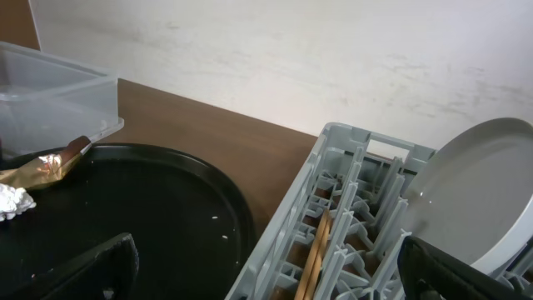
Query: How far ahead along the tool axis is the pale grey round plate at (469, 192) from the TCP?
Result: 158 mm
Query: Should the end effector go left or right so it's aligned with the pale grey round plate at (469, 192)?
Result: Right
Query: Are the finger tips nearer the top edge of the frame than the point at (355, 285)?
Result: Yes
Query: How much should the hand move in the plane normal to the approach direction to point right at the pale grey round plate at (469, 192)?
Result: Right: 207 mm, down: 82 mm
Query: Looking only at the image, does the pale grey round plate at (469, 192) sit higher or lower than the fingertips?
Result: Higher
